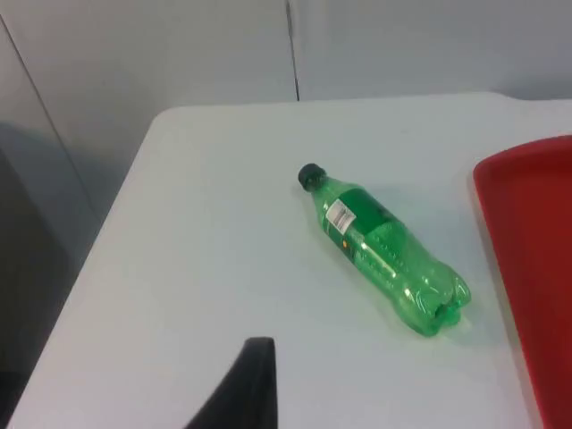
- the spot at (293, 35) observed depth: 28.3 inches
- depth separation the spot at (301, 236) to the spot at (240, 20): 4.4 inches
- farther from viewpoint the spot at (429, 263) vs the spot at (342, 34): the spot at (342, 34)
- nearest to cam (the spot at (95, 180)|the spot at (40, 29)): the spot at (40, 29)
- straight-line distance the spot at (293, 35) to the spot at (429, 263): 15.0 inches
